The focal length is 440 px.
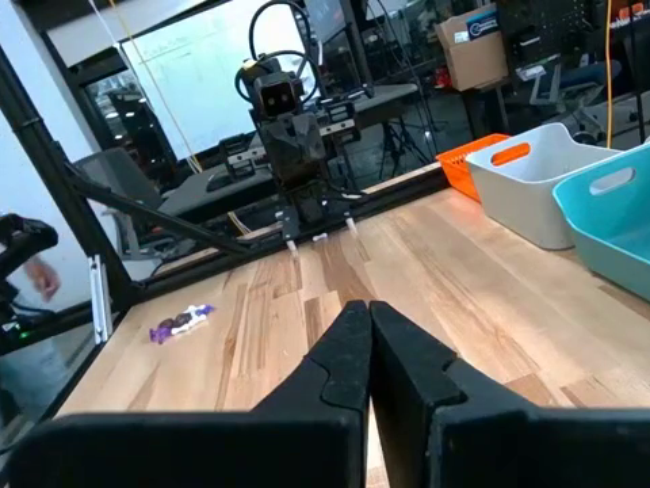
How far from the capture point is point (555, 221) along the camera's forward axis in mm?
435

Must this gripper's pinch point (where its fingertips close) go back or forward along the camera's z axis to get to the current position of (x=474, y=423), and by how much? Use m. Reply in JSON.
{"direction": "back", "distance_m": 0.059}

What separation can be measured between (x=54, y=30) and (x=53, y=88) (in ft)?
1.415

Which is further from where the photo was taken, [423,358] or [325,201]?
[325,201]

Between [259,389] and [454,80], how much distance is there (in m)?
2.322

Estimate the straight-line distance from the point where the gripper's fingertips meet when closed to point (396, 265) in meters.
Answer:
0.458

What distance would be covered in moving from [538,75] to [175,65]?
7.773 ft

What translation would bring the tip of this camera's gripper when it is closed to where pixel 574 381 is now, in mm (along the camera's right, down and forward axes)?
(161, 77, 190)

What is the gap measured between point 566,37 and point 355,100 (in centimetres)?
161.1

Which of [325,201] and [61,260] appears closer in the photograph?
[325,201]

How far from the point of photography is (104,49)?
129.86 inches

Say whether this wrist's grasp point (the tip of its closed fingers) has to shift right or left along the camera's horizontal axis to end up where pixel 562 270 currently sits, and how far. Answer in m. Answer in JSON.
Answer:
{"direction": "right", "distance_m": 0.219}

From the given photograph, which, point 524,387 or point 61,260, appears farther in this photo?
point 61,260

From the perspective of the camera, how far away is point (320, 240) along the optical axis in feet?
2.434

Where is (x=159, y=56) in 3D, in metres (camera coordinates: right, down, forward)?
(-1.174, -1.327, 3.092)

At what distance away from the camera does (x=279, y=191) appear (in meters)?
0.756

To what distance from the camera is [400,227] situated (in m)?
0.672

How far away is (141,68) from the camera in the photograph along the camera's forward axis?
10.236ft

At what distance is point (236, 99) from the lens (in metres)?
3.180

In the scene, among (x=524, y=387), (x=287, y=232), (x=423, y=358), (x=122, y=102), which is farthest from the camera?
(x=122, y=102)

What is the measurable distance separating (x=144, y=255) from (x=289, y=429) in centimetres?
303.5

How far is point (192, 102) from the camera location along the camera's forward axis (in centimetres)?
317.8

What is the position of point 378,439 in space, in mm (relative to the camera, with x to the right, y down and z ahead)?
(39, 141, 314)

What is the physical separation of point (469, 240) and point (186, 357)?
0.376 meters

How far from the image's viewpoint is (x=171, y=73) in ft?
10.242

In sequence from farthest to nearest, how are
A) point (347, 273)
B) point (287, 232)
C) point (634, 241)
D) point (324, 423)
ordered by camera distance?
point (287, 232)
point (347, 273)
point (634, 241)
point (324, 423)

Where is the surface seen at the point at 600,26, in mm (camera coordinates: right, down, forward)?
(1355, -1069, 2113)
